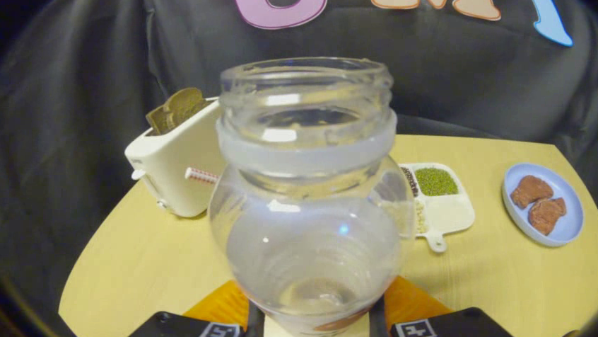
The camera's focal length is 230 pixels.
(1) What distance is point (184, 114) from the camera at (millimeters)? Answer in JSON.
Solution: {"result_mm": 386}
(2) Which of these two is further from the camera: point (174, 197), point (461, 95)? Answer in JSON.
Solution: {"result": "point (461, 95)"}
(3) Distance from point (461, 95) to point (174, 197) (millimeters)? Answer in JSON.
Solution: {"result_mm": 686}
(4) Camera distance of point (482, 139) (millimeters)? Answer in JSON.
Solution: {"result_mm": 381}
